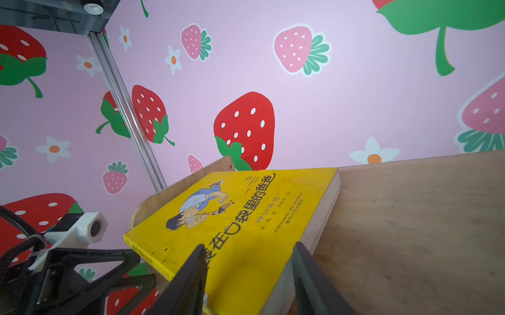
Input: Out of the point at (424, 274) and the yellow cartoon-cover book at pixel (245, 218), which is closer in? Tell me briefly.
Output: That would be the point at (424, 274).
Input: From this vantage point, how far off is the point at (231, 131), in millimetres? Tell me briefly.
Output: Close to 428 mm.
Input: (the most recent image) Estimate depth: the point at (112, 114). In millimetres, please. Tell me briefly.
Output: It's roughly 585 mm from the lens.
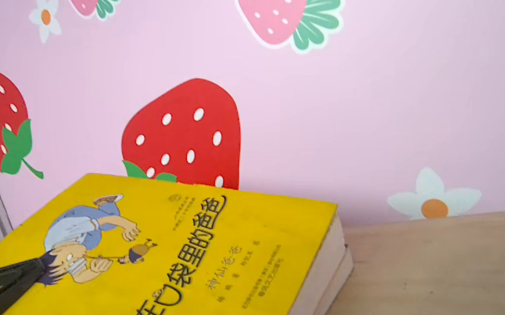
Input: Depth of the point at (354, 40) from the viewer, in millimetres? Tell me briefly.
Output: 366 mm, roughly.
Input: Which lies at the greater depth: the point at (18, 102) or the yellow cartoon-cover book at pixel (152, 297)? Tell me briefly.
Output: That would be the point at (18, 102).
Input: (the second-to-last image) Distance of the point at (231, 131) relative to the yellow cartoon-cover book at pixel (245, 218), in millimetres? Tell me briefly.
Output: 301 mm or so.
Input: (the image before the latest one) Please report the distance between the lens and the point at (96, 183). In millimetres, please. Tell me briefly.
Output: Somewhere near 524 mm.
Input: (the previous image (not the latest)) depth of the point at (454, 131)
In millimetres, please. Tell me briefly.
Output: I'd estimate 227 mm.
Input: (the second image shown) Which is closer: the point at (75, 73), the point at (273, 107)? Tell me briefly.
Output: The point at (273, 107), I think.
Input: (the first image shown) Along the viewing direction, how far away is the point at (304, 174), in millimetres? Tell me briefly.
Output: The depth is 188 mm.
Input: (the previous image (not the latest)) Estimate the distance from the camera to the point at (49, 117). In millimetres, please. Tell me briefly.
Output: 473 mm.
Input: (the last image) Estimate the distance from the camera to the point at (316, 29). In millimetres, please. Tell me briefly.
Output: Depth: 376 mm.
